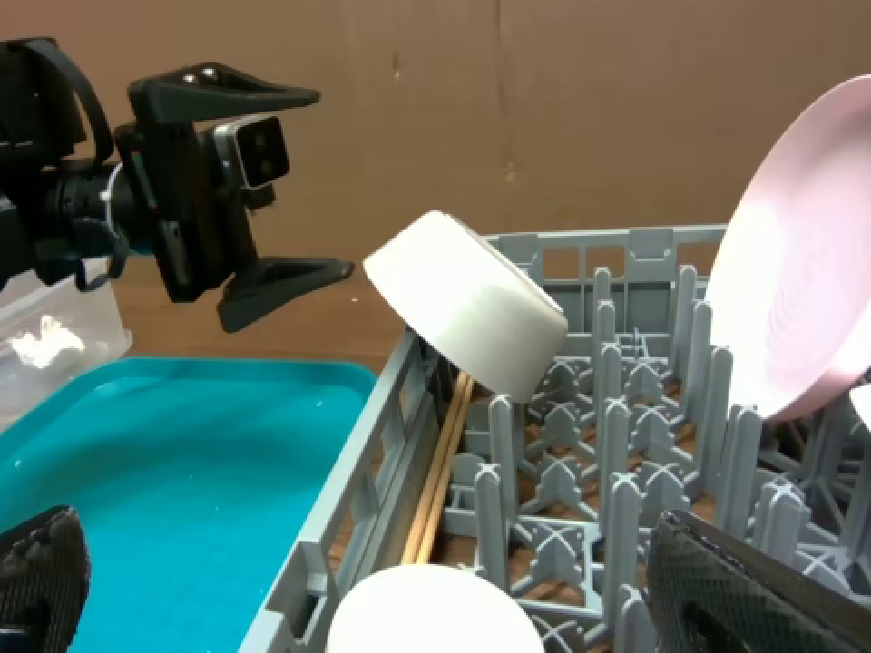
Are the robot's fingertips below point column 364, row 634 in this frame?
no
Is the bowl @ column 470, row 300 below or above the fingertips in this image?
above
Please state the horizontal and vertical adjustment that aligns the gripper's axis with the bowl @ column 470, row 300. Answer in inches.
1.9 inches right; 1.2 inches down
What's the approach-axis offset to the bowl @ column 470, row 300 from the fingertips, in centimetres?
18.1 centimetres
